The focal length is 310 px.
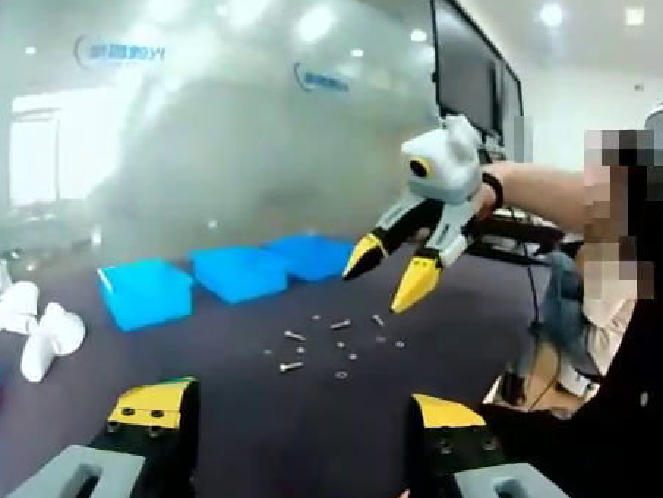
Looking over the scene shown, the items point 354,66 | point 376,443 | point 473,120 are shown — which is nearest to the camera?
point 376,443

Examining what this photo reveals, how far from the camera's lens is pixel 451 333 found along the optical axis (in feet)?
1.218

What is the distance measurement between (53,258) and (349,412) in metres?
0.694

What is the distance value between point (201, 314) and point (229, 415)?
217 mm

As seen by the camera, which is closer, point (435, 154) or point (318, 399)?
point (318, 399)

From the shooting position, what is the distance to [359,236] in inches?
41.79

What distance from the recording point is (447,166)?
279mm

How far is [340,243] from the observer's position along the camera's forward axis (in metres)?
0.646

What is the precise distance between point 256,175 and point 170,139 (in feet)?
0.878

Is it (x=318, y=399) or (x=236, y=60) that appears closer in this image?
(x=318, y=399)

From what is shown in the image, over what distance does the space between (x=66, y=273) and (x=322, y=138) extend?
849 millimetres

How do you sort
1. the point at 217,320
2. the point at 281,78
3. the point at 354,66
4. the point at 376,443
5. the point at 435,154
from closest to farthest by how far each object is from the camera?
the point at 376,443, the point at 435,154, the point at 217,320, the point at 281,78, the point at 354,66

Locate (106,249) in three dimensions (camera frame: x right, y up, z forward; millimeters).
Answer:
(-519, 2, 581)

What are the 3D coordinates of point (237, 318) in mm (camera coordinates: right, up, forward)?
(-125, -94, 398)

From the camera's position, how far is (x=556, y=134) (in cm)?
245.1

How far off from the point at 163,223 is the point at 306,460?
668 mm

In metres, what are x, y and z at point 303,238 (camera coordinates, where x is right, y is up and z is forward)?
(-0.064, 0.026, 0.716)

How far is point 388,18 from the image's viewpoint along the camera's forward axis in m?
1.111

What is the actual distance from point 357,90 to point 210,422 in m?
1.139

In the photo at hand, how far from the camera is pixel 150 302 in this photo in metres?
0.348

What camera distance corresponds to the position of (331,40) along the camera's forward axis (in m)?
0.922

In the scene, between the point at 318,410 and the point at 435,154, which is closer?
the point at 318,410

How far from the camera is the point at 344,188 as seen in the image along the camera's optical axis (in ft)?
3.581
